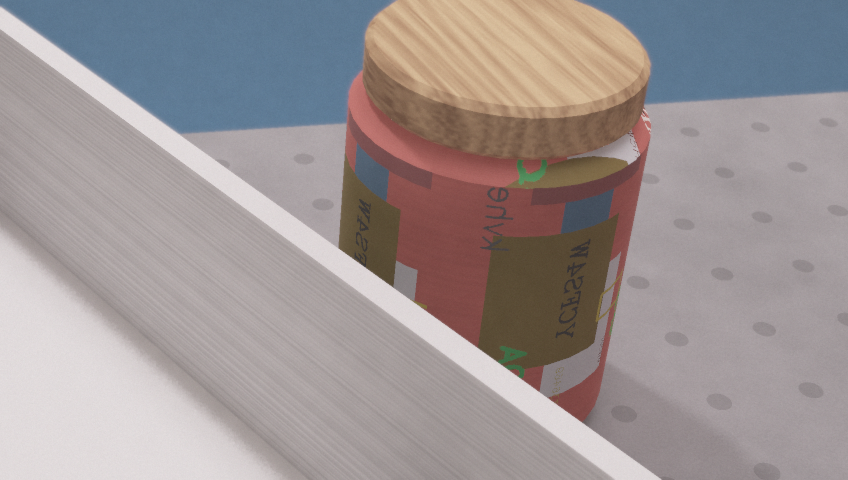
Question: How far into the scene is the surface at (446, 359), counting from the camera? [centimetres] A rough figure will do. Use a full sentence.
Answer: The estimated depth of the surface at (446, 359) from the camera is 34cm.

Question: How far away from the viewer does the jar @ (501, 176) sit? [centimetres] A rough figure will do. Use a full sentence.
Answer: In camera coordinates, the jar @ (501, 176) has a depth of 37cm.

Question: How far apart, point to point, are the jar @ (501, 176) and the surface at (623, 187)? [centimetres] A rough figure will do. Use a full sentence.
Answer: The distance separating the jar @ (501, 176) and the surface at (623, 187) is roughly 4cm.

Question: What depth does the camera see the surface at (602, 42) at? [centimetres] A rough figure will do. Use a full sentence.
Answer: The depth of the surface at (602, 42) is 39cm.

Question: How far does the camera sit from the surface at (623, 187)? [centimetres] A rough figure will do. Use a full sentence.
Answer: The range from the camera to the surface at (623, 187) is 38cm.

Question: Determine whether the surface at (461, 160) is positioned farther from the camera than the surface at (844, 377). True or false?
Answer: false

Question: How much distance separates the camera from the surface at (390, 269)? [centimetres] A rough figure will do. Use a full sentence.
Answer: The range from the camera to the surface at (390, 269) is 39cm.

Question: Work out how far the surface at (461, 160) is from the surface at (626, 158). [centimetres] A rough figure will do. Use a full sentence.
Answer: A straight line from the surface at (461, 160) to the surface at (626, 158) would be 4cm long.

